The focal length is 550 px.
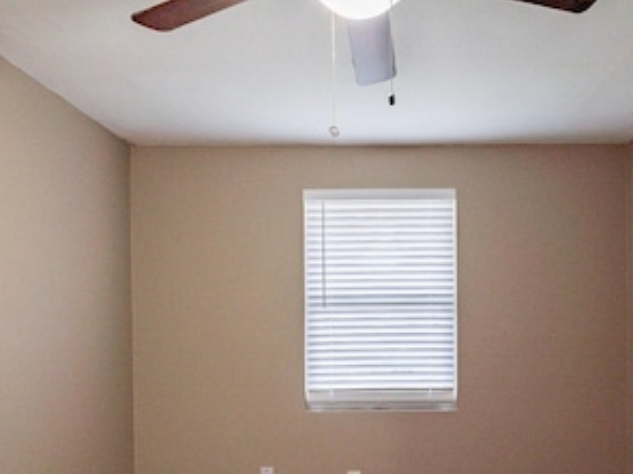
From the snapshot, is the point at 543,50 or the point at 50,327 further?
the point at 50,327

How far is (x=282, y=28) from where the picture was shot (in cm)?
201

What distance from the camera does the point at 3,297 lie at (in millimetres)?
2234

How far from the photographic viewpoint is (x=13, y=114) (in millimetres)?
2394

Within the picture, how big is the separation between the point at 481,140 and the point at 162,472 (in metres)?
2.59

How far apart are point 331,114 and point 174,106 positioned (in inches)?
28.2

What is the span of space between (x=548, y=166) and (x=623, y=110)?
0.56 metres

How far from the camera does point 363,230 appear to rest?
3.17 meters

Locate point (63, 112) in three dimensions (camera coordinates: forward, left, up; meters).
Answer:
(2.75, 1.10, 0.52)

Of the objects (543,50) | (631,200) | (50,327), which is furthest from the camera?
(631,200)

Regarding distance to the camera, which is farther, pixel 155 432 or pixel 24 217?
pixel 155 432

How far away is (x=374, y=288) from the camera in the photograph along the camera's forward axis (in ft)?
10.3

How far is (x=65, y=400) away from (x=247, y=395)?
3.06 ft

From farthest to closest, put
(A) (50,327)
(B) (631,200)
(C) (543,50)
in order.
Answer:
(B) (631,200), (A) (50,327), (C) (543,50)

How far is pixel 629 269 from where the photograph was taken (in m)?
2.91

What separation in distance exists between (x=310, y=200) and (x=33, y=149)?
4.40 ft

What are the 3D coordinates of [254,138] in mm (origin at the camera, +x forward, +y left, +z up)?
(3160, 307, 502)

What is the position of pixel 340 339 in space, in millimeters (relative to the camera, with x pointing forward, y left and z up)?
(3106, -150, -602)

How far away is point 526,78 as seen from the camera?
2292mm

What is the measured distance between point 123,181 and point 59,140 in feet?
1.96

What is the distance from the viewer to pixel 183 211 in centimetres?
329

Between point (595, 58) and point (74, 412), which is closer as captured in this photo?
point (595, 58)

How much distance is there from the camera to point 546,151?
311cm
